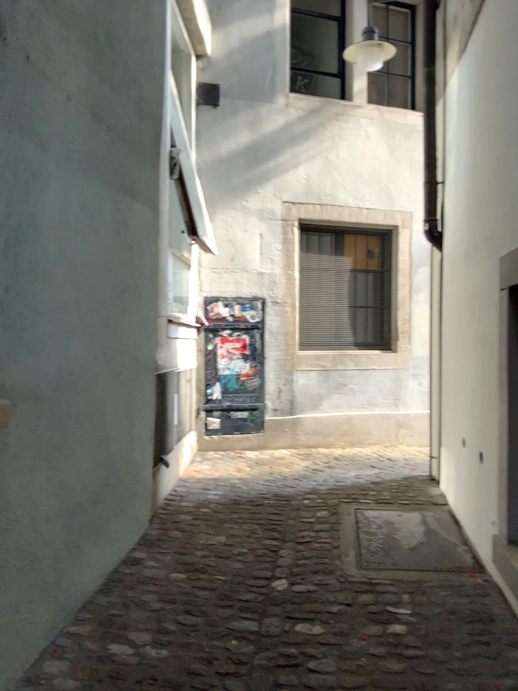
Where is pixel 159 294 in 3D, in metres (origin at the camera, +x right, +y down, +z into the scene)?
(-0.66, -0.32, 3.75)

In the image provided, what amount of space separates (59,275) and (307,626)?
181 cm

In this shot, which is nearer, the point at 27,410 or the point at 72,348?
the point at 27,410

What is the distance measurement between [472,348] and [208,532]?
187cm

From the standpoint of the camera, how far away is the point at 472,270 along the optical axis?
3225 mm

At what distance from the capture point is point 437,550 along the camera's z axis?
3.12m

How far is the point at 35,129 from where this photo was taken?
2.12 meters

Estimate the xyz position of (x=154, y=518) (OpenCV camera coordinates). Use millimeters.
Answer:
(-670, 1101, 3596)

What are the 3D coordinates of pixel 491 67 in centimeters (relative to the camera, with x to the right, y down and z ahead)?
(114, -137, 283)

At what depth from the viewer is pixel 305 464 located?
4.83 meters

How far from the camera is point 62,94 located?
231 centimetres

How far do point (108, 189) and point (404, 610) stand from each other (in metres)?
2.40

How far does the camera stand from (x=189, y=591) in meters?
2.72

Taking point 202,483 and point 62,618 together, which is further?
point 202,483

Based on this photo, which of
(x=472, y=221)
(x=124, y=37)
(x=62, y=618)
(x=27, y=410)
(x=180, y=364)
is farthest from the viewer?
(x=180, y=364)

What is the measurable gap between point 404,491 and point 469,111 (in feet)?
8.42

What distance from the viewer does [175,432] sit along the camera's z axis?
4.30 metres

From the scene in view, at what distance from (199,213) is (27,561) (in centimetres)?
305

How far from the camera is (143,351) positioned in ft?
11.0

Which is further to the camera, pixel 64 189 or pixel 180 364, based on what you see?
pixel 180 364

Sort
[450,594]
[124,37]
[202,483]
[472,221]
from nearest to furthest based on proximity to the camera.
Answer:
[450,594] → [124,37] → [472,221] → [202,483]

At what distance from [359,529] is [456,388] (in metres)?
1.10

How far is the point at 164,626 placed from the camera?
2.43 meters
